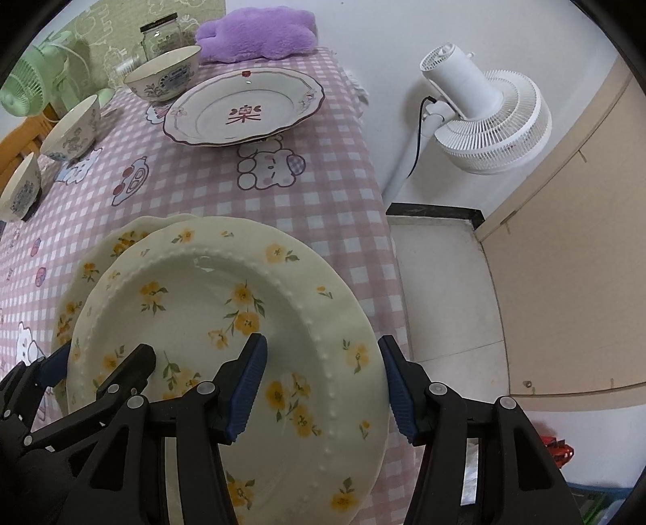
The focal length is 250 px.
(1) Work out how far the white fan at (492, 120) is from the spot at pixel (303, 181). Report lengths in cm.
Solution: 40.6cm.
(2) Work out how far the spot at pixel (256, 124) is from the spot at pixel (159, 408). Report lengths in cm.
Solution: 26.3cm.
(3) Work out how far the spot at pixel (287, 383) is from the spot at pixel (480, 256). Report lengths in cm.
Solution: 123.7cm.
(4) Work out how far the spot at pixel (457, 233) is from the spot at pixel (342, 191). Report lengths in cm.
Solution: 109.2cm.
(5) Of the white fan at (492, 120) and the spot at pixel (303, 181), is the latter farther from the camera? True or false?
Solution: False.
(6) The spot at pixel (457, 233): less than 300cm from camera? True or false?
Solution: True.
